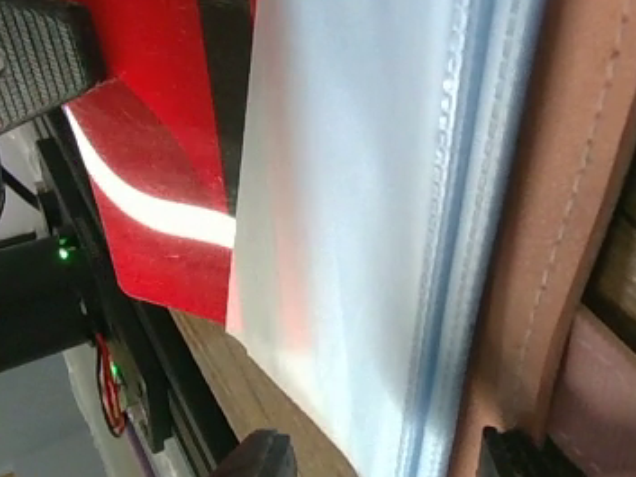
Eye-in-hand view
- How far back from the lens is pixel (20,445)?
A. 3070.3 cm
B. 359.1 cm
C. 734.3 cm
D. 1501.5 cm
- B
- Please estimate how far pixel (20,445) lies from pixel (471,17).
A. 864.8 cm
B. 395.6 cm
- B
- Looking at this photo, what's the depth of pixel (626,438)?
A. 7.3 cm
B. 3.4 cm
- A
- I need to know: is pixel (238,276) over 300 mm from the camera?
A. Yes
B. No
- B
